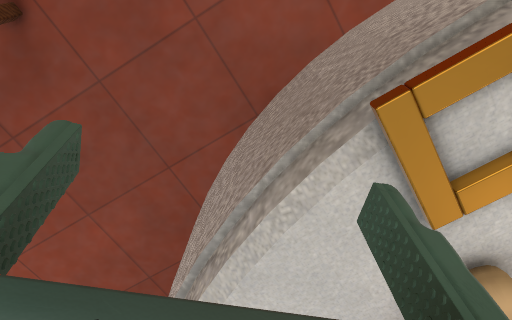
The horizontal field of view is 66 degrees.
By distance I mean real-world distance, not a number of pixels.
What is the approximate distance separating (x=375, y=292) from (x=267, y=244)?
4.49 inches

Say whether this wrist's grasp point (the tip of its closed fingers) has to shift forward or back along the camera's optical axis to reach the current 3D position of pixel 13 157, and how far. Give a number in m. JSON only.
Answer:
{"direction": "back", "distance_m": 0.044}

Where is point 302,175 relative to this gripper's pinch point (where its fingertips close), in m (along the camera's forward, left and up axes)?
(0.171, -0.048, -0.006)

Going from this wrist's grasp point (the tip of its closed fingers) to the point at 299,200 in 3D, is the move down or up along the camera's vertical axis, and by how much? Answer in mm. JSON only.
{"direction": "down", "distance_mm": 26}

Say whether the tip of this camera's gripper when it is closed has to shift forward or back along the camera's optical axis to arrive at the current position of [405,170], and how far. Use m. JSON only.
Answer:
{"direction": "forward", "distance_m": 0.133}

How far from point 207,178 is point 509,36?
0.984 meters

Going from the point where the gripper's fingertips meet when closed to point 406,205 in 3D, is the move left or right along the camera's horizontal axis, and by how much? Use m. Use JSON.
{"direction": "right", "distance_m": 0.064}

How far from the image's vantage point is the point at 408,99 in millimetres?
261

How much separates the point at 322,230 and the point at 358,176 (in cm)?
5.5

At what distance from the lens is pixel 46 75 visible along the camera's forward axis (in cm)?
101.2

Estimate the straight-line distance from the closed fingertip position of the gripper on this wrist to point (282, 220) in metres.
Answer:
0.179

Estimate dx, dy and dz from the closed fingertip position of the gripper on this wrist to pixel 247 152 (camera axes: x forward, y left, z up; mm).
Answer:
(329, 1, 16)

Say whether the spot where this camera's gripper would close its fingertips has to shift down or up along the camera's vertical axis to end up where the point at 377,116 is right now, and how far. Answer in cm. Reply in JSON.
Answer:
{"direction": "up", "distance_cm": 3.6}

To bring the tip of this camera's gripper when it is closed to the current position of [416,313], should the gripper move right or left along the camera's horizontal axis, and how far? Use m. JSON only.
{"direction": "right", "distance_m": 0.056}

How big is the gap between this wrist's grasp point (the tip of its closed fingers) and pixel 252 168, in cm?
25.9

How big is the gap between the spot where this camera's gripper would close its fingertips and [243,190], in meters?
0.235

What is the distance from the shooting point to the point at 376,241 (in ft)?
0.473

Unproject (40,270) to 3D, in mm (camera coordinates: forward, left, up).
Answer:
(1285, 702, -360)

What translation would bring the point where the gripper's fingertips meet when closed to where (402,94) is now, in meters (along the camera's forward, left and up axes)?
(0.107, -0.106, 0.050)

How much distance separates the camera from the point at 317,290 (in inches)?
13.85
